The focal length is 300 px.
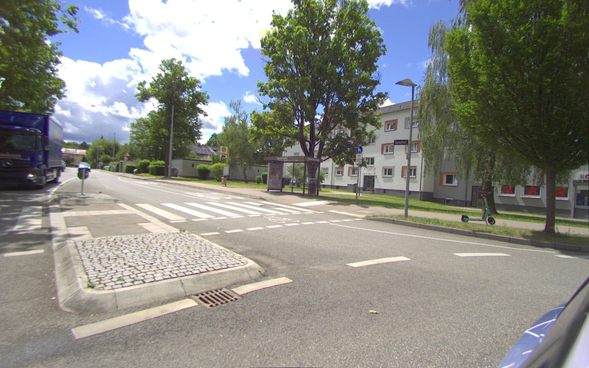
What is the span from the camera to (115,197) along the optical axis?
14.1 meters

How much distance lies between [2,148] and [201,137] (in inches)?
1131

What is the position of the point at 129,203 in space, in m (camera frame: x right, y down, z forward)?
(-6.42, 0.87, 12.14)

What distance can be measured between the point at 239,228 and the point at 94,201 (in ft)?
23.2

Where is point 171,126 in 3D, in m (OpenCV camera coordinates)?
(-15.21, -6.61, 38.80)

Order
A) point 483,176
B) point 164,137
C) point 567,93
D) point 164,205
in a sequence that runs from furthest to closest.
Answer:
point 164,137 → point 483,176 → point 164,205 → point 567,93

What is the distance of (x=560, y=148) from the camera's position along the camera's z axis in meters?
8.59

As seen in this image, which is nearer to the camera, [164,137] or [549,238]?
[549,238]

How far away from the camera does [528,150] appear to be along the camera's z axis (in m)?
9.22

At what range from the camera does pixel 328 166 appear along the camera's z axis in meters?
48.2

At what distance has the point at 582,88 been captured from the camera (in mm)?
8339

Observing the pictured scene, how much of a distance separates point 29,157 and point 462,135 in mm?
24878

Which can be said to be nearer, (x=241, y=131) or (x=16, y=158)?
(x=16, y=158)

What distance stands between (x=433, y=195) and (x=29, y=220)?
3428 cm

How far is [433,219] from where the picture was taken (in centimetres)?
1087

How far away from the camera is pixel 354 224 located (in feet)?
32.4

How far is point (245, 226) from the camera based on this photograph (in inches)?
336

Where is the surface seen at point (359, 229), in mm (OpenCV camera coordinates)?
(2012, 1385, 8954)

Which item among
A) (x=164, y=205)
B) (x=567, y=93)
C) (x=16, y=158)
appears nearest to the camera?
(x=567, y=93)

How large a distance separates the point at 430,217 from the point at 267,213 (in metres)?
5.99

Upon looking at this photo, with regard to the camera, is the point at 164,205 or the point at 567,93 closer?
the point at 567,93

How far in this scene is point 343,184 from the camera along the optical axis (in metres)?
44.8

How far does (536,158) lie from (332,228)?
6811 millimetres
